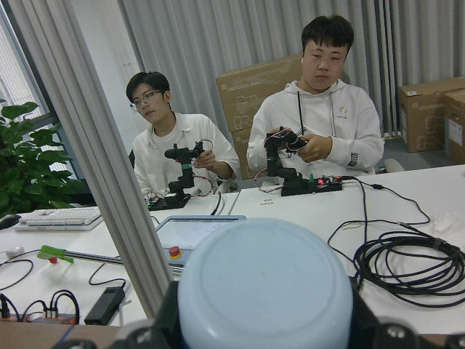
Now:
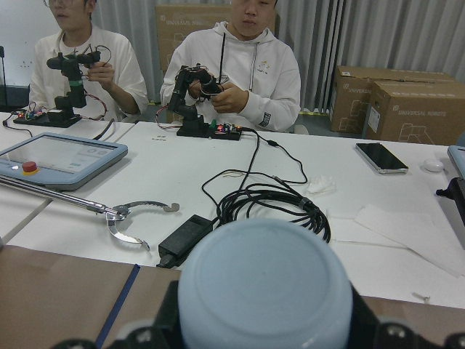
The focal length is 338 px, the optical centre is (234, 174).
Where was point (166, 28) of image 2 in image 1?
[228, 94]
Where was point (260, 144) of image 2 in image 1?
[365, 190]
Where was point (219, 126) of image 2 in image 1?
[319, 180]
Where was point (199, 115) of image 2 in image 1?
[298, 174]
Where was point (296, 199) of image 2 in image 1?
[428, 241]
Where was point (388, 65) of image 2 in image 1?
[454, 73]
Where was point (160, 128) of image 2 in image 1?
[263, 192]
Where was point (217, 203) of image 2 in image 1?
[351, 258]
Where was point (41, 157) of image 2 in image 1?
[177, 240]
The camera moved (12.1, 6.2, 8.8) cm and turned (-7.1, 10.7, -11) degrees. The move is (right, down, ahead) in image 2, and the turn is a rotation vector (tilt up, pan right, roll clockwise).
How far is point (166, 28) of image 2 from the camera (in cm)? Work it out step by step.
Match in image 1: (228, 94)
Lens distortion: small
Without the rotation = (228, 94) rotated by (7.1, -10.7, 11) degrees = (183, 41)
Shift in x = 183 - 166 = 17 px
Pixels from centre = 183 - 234 = -51 px
Depth = (focal length * move right - pixels from centre * move ahead) / shift = (338 * 12.1 - (-51) * 8.8) / 17 = (4089.8 - (-448.8)) / 17 = 4538.6 / 17 = 267.0 cm
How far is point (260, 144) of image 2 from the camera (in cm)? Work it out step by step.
Match in image 1: (365, 190)
Lens distortion: small
Without the rotation = (365, 190) rotated by (7.1, -10.7, 11) degrees = (295, 166)
Shift in x = 295 - 260 = 35 px
Pixels from centre = 295 - 234 = 61 px
Depth = (focal length * move right - pixels from centre * move ahead) / shift = (338 * 12.1 - 61 * 8.8) / 35 = (4089.8 - 536.8) / 35 = 3553 / 35 = 101.5 cm
